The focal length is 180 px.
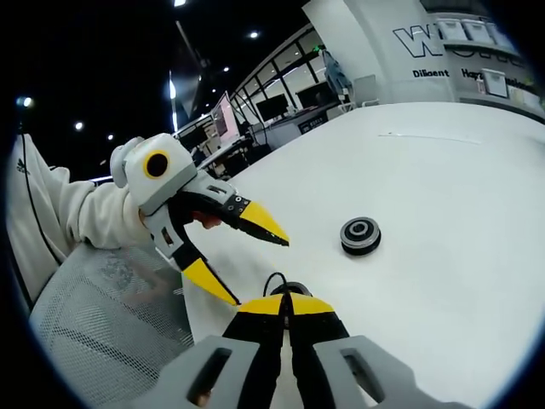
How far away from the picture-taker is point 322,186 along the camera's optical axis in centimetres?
32.3

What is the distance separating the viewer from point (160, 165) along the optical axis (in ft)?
0.46

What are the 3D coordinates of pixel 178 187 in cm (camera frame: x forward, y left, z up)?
(17.0, 10.9, 2.3)

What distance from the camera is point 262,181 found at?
0.49 metres

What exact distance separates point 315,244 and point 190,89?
0.87 m

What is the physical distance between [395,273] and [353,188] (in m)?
0.17

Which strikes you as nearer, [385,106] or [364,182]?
[364,182]

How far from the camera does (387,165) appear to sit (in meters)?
0.28

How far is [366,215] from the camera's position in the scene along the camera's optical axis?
0.21 m

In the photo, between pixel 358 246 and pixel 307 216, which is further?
pixel 307 216

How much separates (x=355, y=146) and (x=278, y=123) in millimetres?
2083

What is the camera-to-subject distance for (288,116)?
242.1 cm

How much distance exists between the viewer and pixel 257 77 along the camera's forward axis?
4.01 meters

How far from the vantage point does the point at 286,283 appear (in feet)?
0.53

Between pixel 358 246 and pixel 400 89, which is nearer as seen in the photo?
pixel 358 246

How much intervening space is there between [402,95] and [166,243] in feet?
8.38

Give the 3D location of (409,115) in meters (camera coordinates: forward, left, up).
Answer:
(0.474, -0.477, 0.348)

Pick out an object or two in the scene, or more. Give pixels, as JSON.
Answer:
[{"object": "thin black rubber ring", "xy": [274, 279]}]
